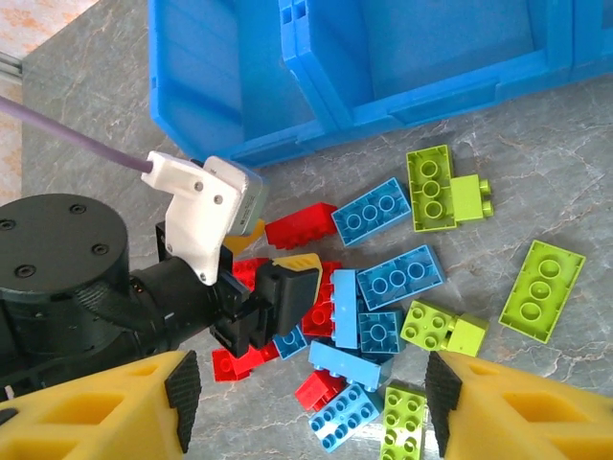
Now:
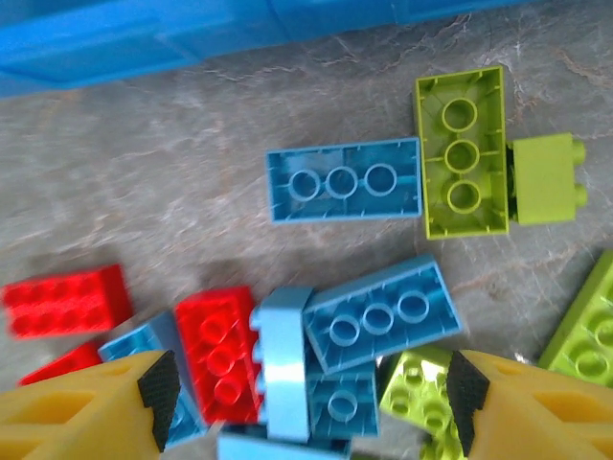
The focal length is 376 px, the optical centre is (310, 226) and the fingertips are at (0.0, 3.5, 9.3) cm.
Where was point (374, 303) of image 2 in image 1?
[396, 269]
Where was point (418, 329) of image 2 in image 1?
[419, 283]
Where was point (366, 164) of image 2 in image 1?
[378, 198]
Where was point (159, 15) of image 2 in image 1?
[297, 134]
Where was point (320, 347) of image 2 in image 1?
[366, 295]
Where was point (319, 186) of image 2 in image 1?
[360, 219]
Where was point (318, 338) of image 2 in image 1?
[365, 290]
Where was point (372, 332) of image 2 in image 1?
[394, 285]
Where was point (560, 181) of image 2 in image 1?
[473, 198]
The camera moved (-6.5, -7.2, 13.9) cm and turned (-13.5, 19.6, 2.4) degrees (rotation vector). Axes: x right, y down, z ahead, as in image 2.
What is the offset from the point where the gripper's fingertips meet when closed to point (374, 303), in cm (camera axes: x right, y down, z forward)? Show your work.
Same point in image 1: (396, 269)
Lens distortion: small
Without the rotation = (396, 269) rotated by (13.5, -19.6, -2.4) degrees = (265, 178)
Parallax in y = 178 − 303 = -125 px
Pixels from centre = 178 − 226 = -48 px
Depth = (focal length × move down − pixels from centre × move ahead) ÷ parallax = (376 × (-7.2) − (-48) × 13.9) ÷ (-125) = (-2707.2 − (-667.2)) ÷ (-125) = -2040 ÷ (-125) = 16.3 cm
Right of the camera = (x − centre x) × depth ÷ focal length = (374 − 310) × 16.3 ÷ 376 = 2.8 cm
Down from the camera = (y − centre y) × depth ÷ focal length = (303 − 226) × 16.3 ÷ 376 = 3.3 cm
Offset = (right, down, depth) − fingertips = (2.8, 3.3, 16.3) − (0.0, 3.5, 9.3) = (2.8, -0.2, 7.0) cm
Is that point where the fingertips would close? no
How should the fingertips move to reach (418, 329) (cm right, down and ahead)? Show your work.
Same point in image 1: (419, 283)
Lens distortion: small
Without the rotation = (419, 283) rotated by (13.5, -19.6, -2.4) degrees = (287, 191)
Parallax in y = 191 − 329 = -138 px
Pixels from centre = 191 − 226 = -35 px
Depth = (focal length × move down − pixels from centre × move ahead) ÷ parallax = (376 × (-7.2) − (-35) × 13.9) ÷ (-138) = (-2707.2 − (-486.5)) ÷ (-138) = -2220.7 ÷ (-138) = 16.1 cm
Right of the camera = (x − centre x) × depth ÷ focal length = (418 − 310) × 16.1 ÷ 376 = 4.6 cm
Down from the camera = (y − centre y) × depth ÷ focal length = (329 − 226) × 16.1 ÷ 376 = 4.4 cm
Offset = (right, down, depth) − fingertips = (4.6, 4.4, 16.1) − (0.0, 3.5, 9.3) = (4.6, 0.9, 6.8) cm
Is that point where the fingertips would close? no
